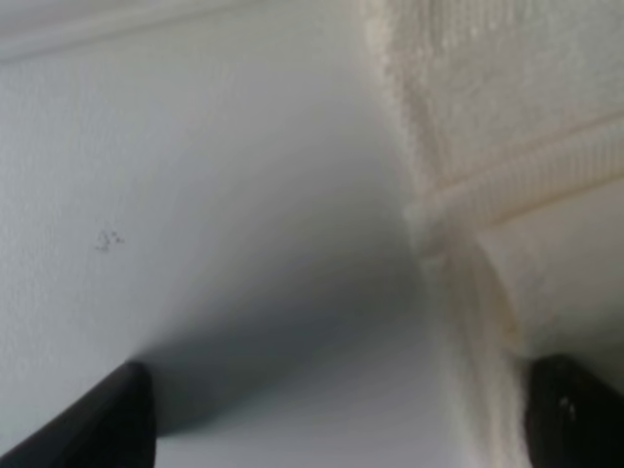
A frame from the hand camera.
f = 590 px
Q1. Which is the more faraway one, point 245,431 or point 584,428?
A1. Point 245,431

Q2. how far away is point 323,18 from point 245,431
A2. 3.2 inches

Q3. Let me know the depth of point 323,18.
A3. 3.7 inches

Q4. Point 186,103 is how far from the camera?
A4. 3.8 inches

Q5. How far are point 313,332 and point 186,103 from each other?
A5. 1.9 inches

Q6. Need depth of point 313,332 from the camera.
A6. 4.5 inches

